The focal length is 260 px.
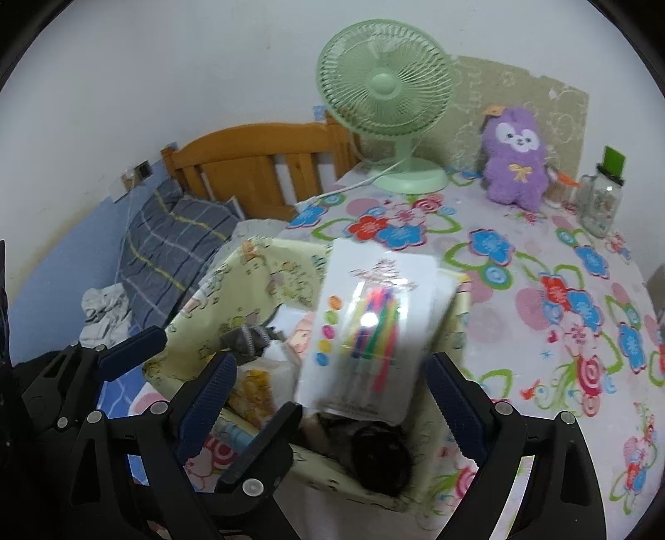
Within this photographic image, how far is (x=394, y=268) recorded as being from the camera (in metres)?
0.158

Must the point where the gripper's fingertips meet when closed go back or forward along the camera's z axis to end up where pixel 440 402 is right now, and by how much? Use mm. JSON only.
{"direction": "back", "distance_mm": 40}

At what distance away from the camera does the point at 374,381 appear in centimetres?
13.9

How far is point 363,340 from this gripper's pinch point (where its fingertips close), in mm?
26

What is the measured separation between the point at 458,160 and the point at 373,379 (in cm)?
57.5

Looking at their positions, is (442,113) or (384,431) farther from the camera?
(442,113)

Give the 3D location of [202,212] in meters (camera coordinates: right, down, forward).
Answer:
(-0.472, -0.269, 0.836)

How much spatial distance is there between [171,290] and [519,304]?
0.853 metres

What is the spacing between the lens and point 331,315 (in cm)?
15.4

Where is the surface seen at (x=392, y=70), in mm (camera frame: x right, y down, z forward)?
(88, -306, 262)

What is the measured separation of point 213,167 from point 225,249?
1.323ft

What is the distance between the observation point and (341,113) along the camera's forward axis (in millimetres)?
358

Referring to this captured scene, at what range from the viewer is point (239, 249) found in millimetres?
222

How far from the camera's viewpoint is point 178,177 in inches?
39.38

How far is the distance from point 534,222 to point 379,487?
479mm

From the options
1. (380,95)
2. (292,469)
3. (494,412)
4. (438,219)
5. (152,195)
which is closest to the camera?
(494,412)

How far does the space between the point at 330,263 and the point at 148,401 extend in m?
0.270

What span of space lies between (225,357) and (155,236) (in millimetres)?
956

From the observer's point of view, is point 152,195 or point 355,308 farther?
point 152,195

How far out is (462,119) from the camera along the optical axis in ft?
1.395

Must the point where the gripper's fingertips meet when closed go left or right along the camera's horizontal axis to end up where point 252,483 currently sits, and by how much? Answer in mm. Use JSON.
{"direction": "left", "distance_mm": 26}

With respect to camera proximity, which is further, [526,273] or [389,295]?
[526,273]

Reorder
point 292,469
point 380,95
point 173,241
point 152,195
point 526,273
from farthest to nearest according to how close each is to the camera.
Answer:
point 152,195
point 173,241
point 380,95
point 526,273
point 292,469

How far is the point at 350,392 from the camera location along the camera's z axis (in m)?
0.140

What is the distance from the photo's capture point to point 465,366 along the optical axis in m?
0.211

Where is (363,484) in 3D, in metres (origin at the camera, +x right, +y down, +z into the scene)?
(0.014, 0.087, 0.086)

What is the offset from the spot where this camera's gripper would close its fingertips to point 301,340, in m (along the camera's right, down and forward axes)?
(-0.025, 0.011, 0.086)
